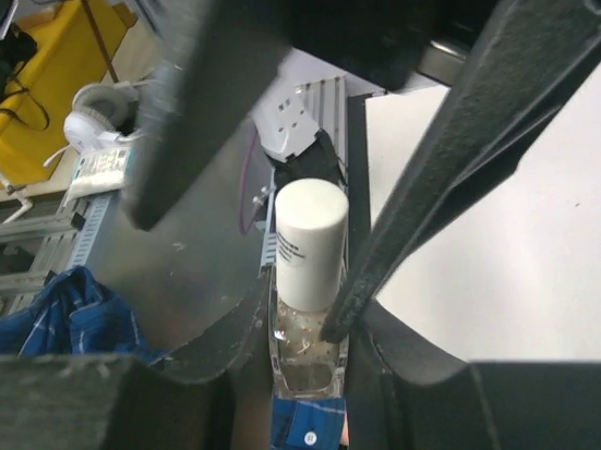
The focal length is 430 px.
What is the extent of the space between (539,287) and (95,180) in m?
0.725

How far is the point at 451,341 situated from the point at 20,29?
8.950 ft

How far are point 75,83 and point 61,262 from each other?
82.57 inches

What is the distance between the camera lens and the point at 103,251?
29.27 inches

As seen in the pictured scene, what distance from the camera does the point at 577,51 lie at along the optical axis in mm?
67

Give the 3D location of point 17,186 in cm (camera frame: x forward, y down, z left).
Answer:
(220.5, -19.4, 144.0)

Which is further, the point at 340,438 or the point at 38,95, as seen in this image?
the point at 38,95

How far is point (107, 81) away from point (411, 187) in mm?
2990

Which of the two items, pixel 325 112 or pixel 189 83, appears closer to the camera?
pixel 189 83

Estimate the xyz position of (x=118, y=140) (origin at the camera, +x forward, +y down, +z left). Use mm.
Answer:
(792, -156, 334)

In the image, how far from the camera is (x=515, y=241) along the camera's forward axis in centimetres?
53.6

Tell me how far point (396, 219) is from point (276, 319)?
46 mm

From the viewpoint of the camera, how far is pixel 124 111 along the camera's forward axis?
34.50 inches

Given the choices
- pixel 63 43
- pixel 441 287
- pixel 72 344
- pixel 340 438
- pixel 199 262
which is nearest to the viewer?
pixel 340 438

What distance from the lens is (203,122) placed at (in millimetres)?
97

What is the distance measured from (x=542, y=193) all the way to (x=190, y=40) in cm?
59.5

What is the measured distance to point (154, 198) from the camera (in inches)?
3.74

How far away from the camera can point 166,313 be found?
62.7 cm

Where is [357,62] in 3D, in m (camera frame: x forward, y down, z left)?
(0.128, -0.049, -0.017)

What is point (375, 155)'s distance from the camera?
0.694 meters

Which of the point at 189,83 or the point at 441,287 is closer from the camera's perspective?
the point at 189,83

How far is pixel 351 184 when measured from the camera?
67.2 cm

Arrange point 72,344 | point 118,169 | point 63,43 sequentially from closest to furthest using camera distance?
point 72,344 < point 118,169 < point 63,43
